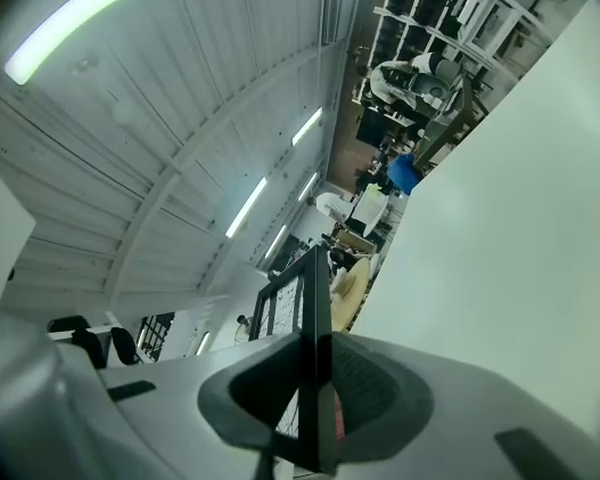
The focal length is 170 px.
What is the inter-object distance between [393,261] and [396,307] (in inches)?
6.86

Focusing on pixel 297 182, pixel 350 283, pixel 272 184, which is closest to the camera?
pixel 350 283

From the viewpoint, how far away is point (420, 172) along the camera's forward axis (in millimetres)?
1962

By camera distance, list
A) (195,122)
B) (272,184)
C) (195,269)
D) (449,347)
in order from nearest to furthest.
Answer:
(449,347)
(195,122)
(195,269)
(272,184)

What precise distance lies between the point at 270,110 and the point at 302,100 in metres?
1.03

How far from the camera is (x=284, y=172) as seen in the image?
411.1 centimetres

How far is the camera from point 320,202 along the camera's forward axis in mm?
2913

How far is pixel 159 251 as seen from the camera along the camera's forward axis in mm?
2008

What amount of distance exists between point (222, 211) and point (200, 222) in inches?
19.19

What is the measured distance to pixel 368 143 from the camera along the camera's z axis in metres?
4.11

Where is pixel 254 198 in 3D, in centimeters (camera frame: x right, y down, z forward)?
(-77.0, -69.2, 284.9)

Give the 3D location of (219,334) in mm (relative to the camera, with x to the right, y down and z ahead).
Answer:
(-2182, 2453, 3991)

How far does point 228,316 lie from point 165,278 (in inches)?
91.11

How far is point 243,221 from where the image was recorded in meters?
3.20

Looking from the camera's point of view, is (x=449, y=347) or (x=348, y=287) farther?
(x=348, y=287)

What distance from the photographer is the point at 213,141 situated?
1.99 meters

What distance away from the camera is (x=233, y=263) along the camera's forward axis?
4.23 m

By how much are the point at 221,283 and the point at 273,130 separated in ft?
11.75

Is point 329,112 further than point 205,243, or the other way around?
point 329,112

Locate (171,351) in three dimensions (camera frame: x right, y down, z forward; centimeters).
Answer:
(-310.8, 255.5, 311.9)

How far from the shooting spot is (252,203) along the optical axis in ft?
9.40

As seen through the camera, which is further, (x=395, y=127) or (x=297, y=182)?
(x=297, y=182)

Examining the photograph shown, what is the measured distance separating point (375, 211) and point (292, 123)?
295.7 cm
